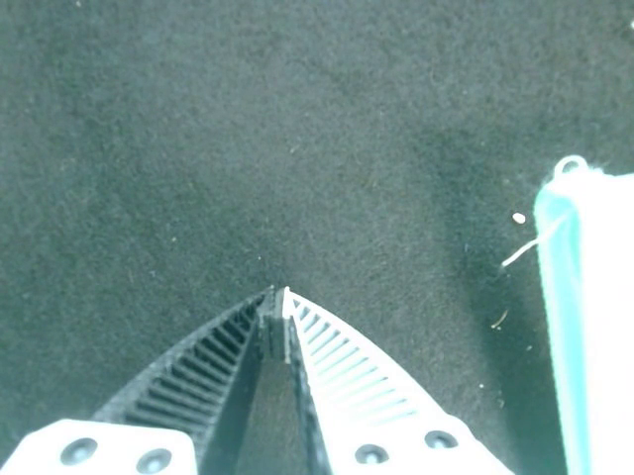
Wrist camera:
What distance separates the spot at pixel [269, 435] from the camera?
a) 10.1 inches
b) 5.7 inches
c) 3.2 inches
b
Any idea how far the spot at pixel [331, 326] is from the spot at pixel [514, 201]?
a) 5.9 inches
b) 3.0 inches
b
I'd like the distance from the camera to the spot at pixel [211, 236].
a) 4.1 inches
b) 5.9 inches
c) 2.9 inches
d) 2.0 inches
b
For this image, determine the depth of the spot at pixel [331, 326].
a) 7.2 inches
b) 4.3 inches
c) 12.0 inches
d) 2.6 inches
b
How far off is the spot at pixel [562, 176] from whoever took this picture?
a) 11.1 inches
b) 5.7 inches
c) 21.9 inches
d) 2.9 inches
b
